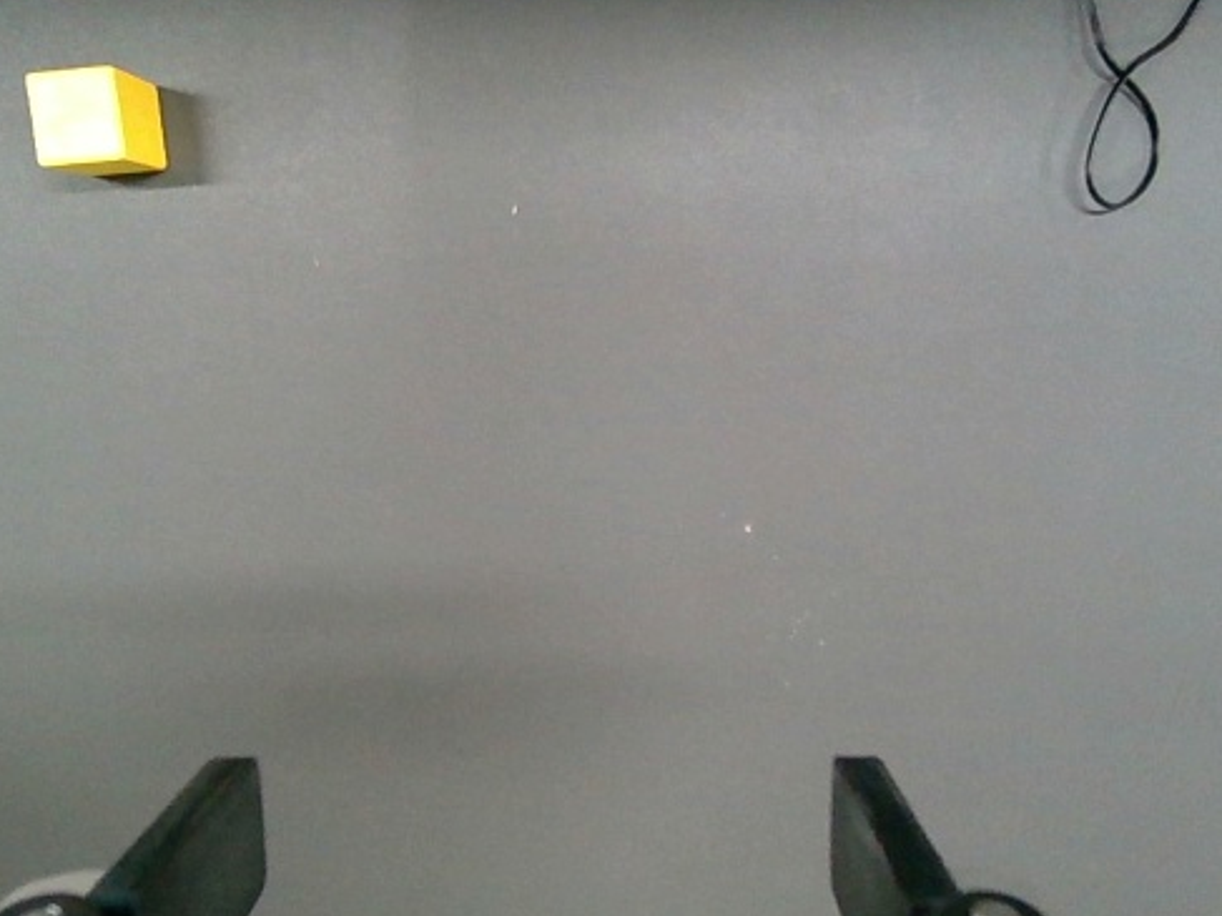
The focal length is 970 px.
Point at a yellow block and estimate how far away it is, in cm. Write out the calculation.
Pixel: (96, 116)
Edge pixels: (91, 69), (101, 174)
Span in pixels = √((101 − 91)² + (174 − 69)²) = 105 px
Real span ≈ 5.5 cm
Distance from the camera = focal length × real span / span in pixels = 970 × 5.5 / 105 = 50.8 cm
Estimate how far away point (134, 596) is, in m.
0.62
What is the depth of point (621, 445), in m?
0.59
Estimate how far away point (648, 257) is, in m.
0.57
